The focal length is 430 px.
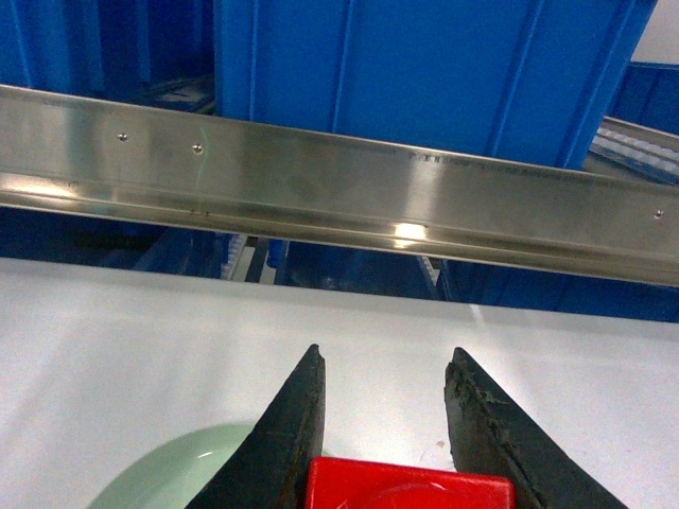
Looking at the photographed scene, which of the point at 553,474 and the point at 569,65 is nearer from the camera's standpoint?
the point at 553,474

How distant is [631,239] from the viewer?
1.326 feet

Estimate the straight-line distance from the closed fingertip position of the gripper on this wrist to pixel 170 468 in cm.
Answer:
24.2

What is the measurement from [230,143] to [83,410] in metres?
0.230

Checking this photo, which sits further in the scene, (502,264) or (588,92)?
(502,264)

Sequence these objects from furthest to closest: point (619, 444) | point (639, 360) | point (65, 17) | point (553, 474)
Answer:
point (639, 360) → point (619, 444) → point (65, 17) → point (553, 474)

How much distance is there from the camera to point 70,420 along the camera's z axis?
0.306 metres

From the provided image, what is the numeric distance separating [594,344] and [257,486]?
505 millimetres

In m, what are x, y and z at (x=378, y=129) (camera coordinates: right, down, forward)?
(0.025, -0.107, 0.342)

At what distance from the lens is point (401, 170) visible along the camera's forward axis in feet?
1.141

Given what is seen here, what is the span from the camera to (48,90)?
31.4 centimetres

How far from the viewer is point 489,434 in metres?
0.073

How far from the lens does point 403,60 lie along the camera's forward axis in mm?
316

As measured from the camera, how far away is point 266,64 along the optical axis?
31.2 cm

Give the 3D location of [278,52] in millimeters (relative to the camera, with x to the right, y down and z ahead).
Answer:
(-50, -154, 309)

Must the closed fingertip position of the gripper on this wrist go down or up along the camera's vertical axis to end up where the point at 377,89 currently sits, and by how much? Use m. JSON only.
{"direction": "up", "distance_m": 0.156}

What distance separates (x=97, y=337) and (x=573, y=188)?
1.425ft

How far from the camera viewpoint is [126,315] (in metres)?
0.394

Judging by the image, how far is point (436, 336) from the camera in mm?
438

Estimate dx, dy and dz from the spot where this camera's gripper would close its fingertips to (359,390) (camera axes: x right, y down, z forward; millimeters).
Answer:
(1, 88, 265)

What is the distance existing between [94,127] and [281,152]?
14.1cm

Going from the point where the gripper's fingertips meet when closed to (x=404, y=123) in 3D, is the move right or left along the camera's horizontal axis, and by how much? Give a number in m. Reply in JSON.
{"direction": "right", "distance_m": 0.037}

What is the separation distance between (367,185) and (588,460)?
29.4 centimetres

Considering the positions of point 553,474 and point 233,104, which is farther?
point 233,104

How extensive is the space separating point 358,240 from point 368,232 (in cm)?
1.2

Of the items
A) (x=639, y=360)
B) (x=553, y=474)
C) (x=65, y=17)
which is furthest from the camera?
(x=639, y=360)

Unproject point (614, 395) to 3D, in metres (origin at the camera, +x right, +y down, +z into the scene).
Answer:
(0.263, 0.130, 0.413)
